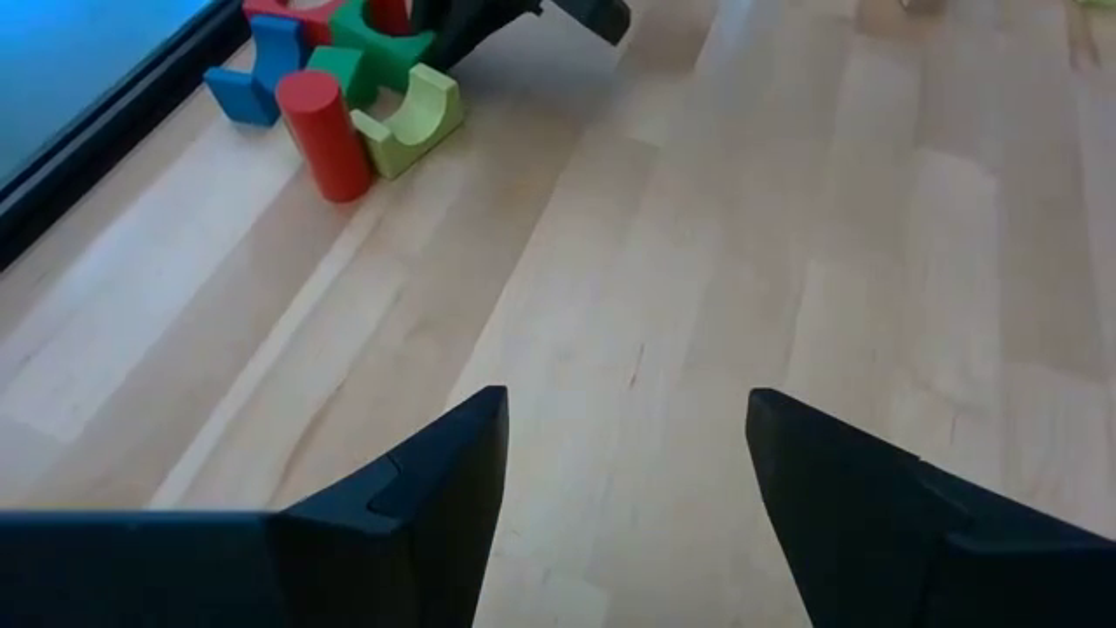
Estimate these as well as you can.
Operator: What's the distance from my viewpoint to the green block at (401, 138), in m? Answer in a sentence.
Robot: The distance between the lens and the green block at (401, 138) is 0.308 m.
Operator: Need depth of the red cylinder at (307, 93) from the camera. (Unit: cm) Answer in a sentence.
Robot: The camera is separated from the red cylinder at (307, 93) by 25.9 cm.
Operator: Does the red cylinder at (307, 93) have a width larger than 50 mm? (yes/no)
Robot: No.
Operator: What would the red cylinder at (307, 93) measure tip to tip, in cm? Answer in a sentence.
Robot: The overall length of the red cylinder at (307, 93) works out to 6.5 cm.
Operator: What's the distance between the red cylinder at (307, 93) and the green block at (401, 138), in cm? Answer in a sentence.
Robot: The estimated distance from the green block at (401, 138) to the red cylinder at (307, 93) is 5.8 cm.
